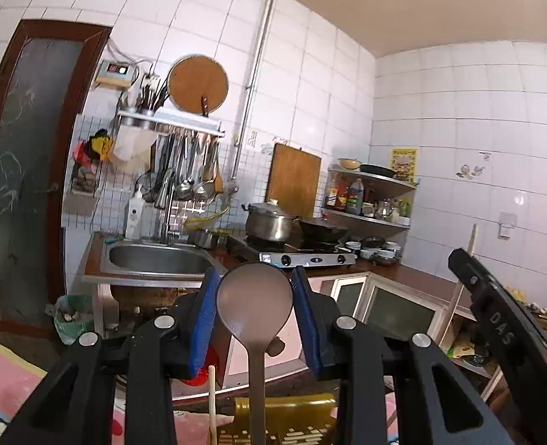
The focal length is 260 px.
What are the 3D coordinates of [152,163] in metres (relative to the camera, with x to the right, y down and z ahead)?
(-0.616, -0.300, 1.187)

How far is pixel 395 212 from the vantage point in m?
1.83

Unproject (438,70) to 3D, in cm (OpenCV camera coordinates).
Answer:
(148.8, -129.4, 162.1)

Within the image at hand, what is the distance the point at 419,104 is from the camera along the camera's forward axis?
1.82 m

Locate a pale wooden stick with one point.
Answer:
(213, 416)

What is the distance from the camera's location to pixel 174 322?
7.2 centimetres

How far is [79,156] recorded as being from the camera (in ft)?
3.12

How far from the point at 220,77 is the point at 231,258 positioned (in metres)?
1.04

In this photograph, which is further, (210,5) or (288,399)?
(210,5)

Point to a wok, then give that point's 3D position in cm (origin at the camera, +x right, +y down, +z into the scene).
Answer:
(323, 229), at (28.7, 4.4, 147.1)

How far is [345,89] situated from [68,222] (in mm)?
2255

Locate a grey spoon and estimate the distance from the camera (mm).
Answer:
[254,300], 109 mm

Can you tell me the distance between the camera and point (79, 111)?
37.15 inches

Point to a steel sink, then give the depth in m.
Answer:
(154, 259), 1.019 m

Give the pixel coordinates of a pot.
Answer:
(268, 220)

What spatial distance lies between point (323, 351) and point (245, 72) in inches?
66.55

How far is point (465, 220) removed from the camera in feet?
4.93

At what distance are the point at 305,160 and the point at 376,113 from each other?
1067 millimetres

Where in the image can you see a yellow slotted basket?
[288,441]

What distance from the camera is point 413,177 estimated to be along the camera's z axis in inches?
74.45

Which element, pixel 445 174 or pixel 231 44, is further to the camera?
pixel 445 174

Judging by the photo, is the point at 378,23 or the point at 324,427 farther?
the point at 378,23

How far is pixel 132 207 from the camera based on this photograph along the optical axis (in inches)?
45.80
